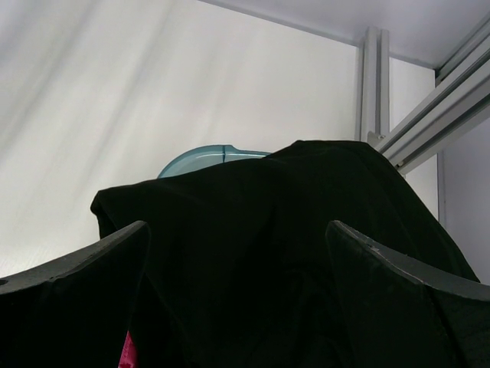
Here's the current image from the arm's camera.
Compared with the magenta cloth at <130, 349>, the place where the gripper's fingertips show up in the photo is higher.
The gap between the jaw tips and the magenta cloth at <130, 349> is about 17.8 cm.
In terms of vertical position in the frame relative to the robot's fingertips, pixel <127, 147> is further up.
